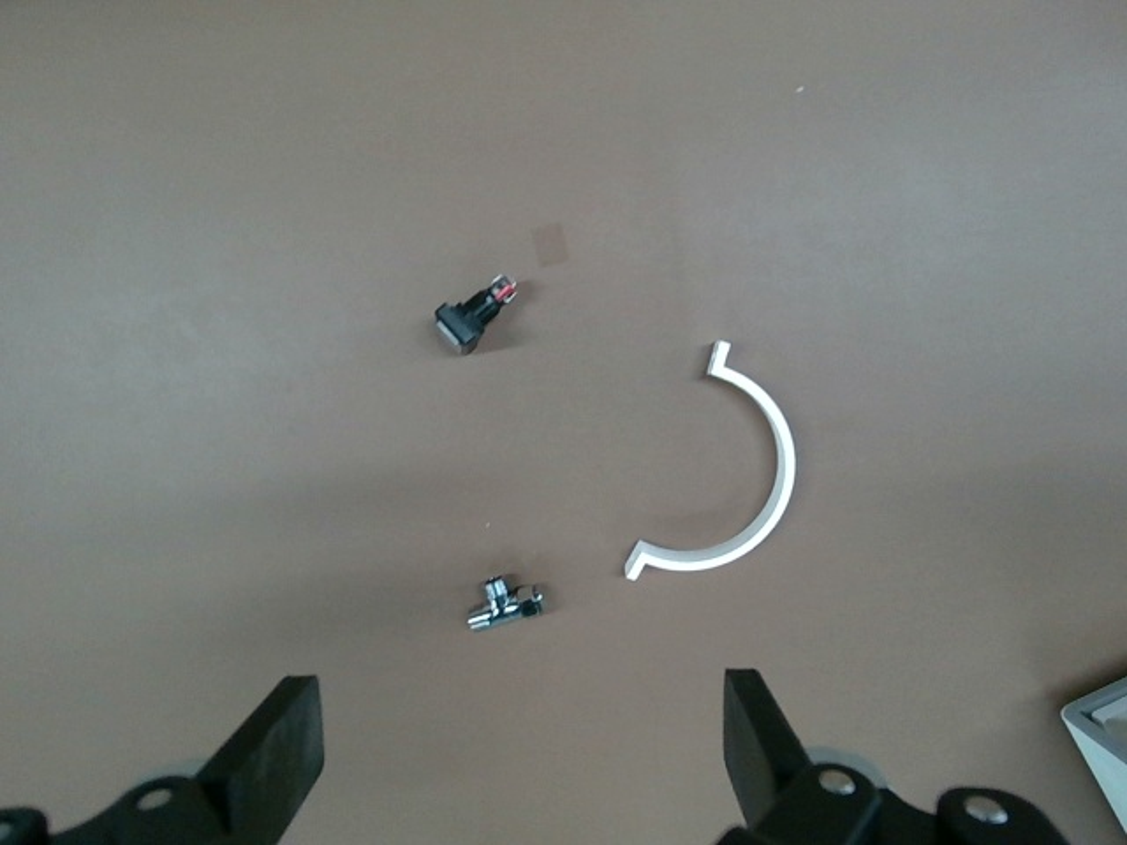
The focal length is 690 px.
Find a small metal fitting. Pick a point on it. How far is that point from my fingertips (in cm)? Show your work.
Where the fingertips would meet: pixel (526, 688), depth ≈ 16.4 cm
Small metal fitting: pixel (506, 606), depth ≈ 53.9 cm
Forward = object depth - fingertip depth = 53.9 - 16.4 = 37.5 cm
Right of the fingertips ≈ -3.9 cm
Down from the fingertips ≈ 7.7 cm
Straight-line distance = √(forward² + right² + down²) = √(37.5² + (-3.9)² + 7.7²) = 38.5 cm
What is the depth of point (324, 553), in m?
0.556
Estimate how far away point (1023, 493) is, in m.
0.525
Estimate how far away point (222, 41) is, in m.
0.512
